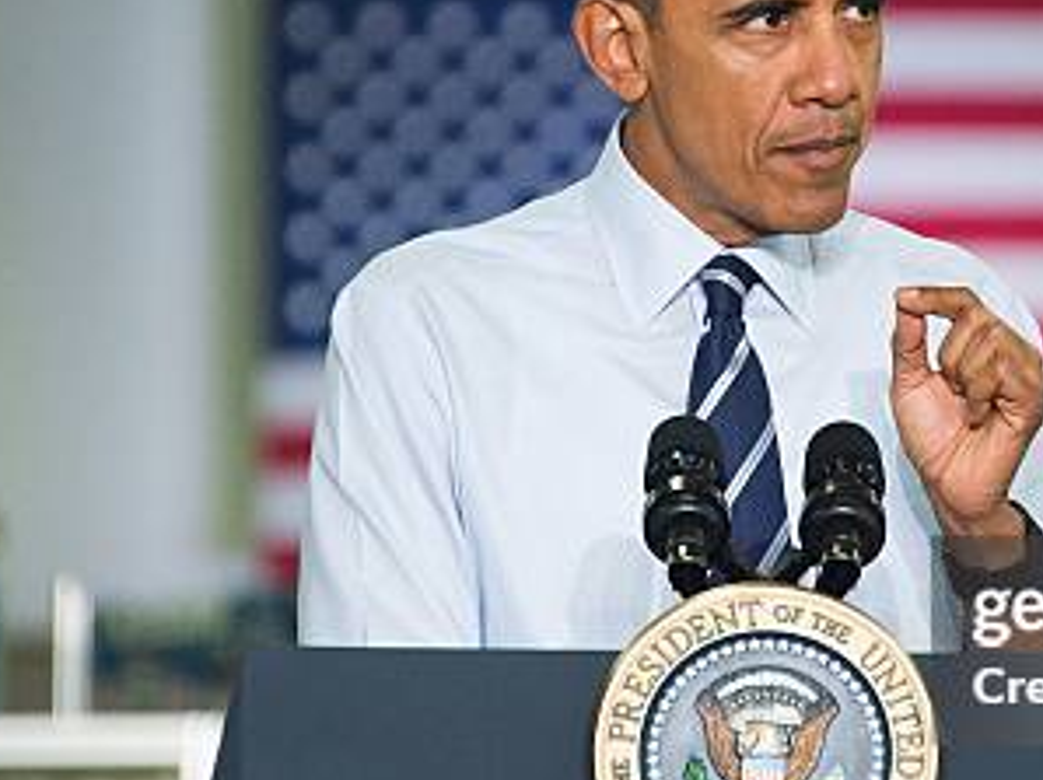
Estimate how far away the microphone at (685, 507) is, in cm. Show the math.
Opposite edges: (668, 418), (696, 595)
Physical size across the view ≈ 10.0 cm
Size in pixels = √((696 - 668)² + (595 - 418)²) = 179 px
Focal length ≈ 6650 px
Depth = focal length × physical size / size in pixels = 6650 × 10.0 / 179 = 371.5 cm
